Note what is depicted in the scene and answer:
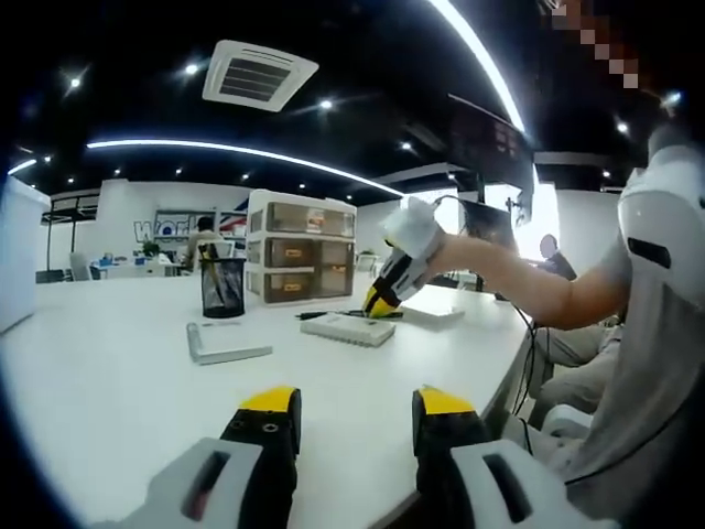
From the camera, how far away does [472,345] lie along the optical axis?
0.270 m

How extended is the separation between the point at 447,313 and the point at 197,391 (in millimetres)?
387

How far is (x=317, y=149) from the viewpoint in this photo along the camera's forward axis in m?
3.697

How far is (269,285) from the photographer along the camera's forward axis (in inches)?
17.03

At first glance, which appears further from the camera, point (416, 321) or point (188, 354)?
point (416, 321)

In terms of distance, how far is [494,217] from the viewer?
94.7cm

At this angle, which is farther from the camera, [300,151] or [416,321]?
[300,151]

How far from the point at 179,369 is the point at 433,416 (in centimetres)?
21.3

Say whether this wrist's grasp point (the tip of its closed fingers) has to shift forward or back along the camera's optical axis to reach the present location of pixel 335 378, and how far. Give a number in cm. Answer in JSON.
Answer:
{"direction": "forward", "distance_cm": 6.7}

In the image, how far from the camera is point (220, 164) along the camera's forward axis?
3963 millimetres

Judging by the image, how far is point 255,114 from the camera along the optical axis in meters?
2.441

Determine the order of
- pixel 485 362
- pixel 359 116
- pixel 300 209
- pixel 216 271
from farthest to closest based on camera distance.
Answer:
pixel 359 116, pixel 300 209, pixel 216 271, pixel 485 362

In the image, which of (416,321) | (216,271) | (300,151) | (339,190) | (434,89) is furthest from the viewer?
(339,190)

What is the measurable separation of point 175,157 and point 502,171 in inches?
206.66

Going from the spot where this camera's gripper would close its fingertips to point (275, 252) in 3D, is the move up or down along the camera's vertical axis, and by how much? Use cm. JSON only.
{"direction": "up", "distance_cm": 10.0}

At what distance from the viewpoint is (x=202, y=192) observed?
431.7 cm

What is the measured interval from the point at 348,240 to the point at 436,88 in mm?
2777

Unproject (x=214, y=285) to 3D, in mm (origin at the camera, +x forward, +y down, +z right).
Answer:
(334, 13, -238)

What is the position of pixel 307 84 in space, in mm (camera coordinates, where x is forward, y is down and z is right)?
(2001, -2301, -588)

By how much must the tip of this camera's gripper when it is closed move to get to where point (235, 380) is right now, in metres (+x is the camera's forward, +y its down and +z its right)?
(0.040, 0.037, -0.101)

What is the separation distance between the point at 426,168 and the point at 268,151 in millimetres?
3085

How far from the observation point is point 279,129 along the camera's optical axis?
2938 mm

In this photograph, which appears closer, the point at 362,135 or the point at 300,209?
the point at 300,209

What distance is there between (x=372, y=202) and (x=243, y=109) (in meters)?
3.976

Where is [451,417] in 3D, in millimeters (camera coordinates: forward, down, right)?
(76, 56, 38)

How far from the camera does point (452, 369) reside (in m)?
0.206

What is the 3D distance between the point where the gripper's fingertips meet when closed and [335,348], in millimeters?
141
